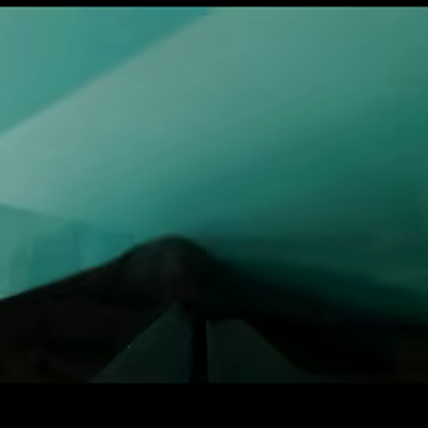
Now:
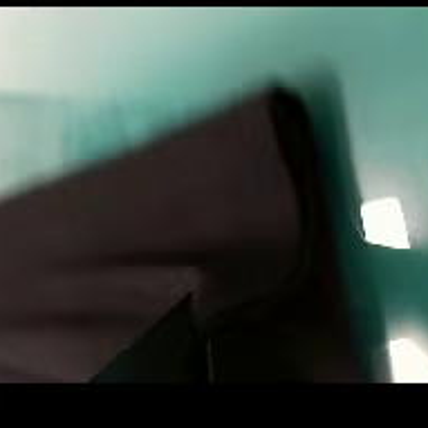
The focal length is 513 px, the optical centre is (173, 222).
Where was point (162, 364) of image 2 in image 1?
on the gripper
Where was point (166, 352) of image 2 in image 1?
on the gripper
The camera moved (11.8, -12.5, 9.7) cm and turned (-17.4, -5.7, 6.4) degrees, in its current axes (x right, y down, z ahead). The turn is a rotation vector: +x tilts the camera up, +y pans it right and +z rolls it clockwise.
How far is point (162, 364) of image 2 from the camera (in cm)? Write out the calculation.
Same point in image 1: it moves with the camera, so can't triangulate
Estimated depth: about 13.6 cm
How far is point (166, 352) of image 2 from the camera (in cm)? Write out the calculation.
Same point in image 1: it moves with the camera, so can't triangulate
Estimated depth: about 14.2 cm
